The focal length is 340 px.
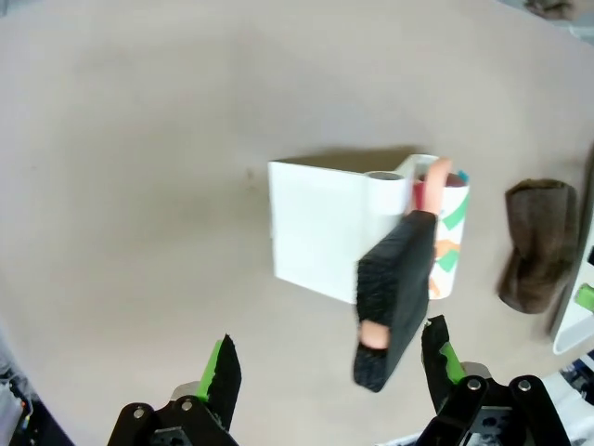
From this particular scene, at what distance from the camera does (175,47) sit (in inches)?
8.49

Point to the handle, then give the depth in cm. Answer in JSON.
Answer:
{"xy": [375, 334], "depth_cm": 15.3}

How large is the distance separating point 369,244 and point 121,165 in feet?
0.647

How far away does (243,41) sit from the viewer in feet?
0.734

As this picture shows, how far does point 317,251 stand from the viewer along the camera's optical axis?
256 mm

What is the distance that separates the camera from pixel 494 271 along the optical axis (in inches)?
13.77

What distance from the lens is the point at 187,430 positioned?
79mm

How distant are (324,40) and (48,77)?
0.226m

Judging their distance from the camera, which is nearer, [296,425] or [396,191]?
[396,191]

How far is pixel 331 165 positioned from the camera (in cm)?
27.1

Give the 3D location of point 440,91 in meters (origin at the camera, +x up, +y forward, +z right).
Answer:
(0.121, 0.264, 0.127)

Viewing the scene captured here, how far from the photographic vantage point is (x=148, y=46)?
21.1 centimetres

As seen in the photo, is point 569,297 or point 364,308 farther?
point 569,297

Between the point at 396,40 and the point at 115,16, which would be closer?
the point at 115,16

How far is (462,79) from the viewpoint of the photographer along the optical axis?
0.864ft

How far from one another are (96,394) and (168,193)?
0.272 metres

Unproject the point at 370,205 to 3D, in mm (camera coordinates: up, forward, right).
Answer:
(13, 201, 45)

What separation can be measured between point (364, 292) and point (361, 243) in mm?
76
